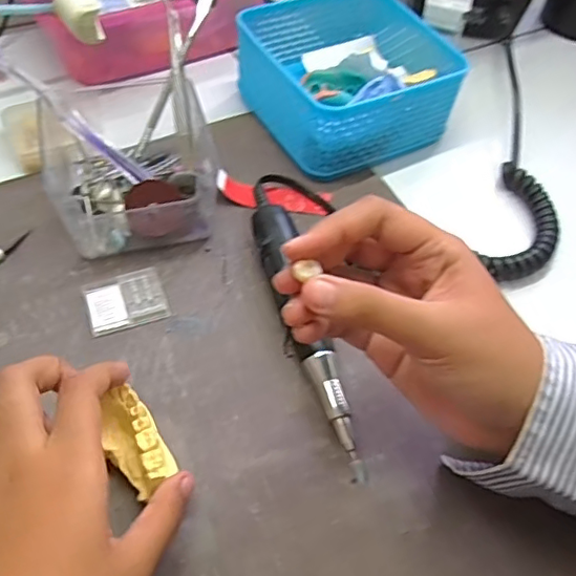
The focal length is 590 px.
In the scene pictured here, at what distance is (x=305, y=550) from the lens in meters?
0.277

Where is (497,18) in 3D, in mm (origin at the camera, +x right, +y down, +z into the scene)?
(185, -237, 513)

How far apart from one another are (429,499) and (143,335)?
7.03 inches

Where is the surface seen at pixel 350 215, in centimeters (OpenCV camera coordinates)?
(2.6, -3.0, 24.1)

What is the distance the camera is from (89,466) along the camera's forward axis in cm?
23.2

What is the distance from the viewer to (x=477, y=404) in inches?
9.44

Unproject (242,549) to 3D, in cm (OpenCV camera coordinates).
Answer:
(-2.1, 12.2, 27.6)

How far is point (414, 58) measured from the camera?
0.457 m

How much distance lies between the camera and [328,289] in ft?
0.764

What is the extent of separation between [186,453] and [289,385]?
6.5cm

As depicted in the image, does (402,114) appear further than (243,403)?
Yes

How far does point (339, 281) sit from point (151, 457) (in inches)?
4.91

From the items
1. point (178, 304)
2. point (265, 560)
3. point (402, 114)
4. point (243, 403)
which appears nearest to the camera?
point (265, 560)

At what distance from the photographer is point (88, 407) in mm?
248

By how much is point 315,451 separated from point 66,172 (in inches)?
9.43

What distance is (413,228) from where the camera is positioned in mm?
248

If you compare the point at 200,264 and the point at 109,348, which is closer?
the point at 109,348

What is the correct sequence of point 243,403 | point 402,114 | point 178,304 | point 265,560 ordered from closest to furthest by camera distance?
point 265,560
point 243,403
point 178,304
point 402,114

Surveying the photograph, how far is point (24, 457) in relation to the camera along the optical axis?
0.231m

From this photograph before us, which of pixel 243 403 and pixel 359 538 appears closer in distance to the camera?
pixel 359 538

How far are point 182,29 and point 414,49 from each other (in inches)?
7.30

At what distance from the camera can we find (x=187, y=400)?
318mm

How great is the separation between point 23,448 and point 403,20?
401 mm
